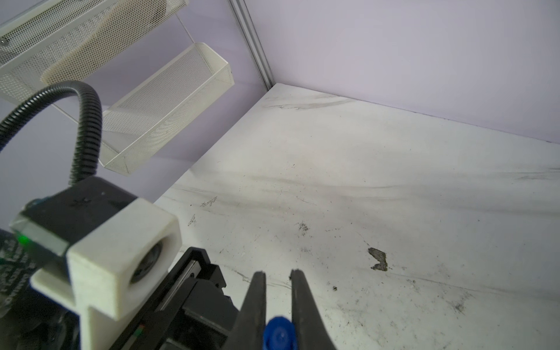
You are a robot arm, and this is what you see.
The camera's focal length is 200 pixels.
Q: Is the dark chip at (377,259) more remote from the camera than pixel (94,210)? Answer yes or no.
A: Yes
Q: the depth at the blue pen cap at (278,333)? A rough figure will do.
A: About 7 cm
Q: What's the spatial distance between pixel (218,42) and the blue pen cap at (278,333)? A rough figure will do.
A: About 65 cm
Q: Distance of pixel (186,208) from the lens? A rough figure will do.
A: About 50 cm
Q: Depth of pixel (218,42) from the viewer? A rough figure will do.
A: About 56 cm
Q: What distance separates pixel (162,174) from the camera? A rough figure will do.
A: About 60 cm
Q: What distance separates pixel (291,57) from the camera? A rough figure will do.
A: About 55 cm
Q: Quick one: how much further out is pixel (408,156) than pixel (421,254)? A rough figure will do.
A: About 8 cm
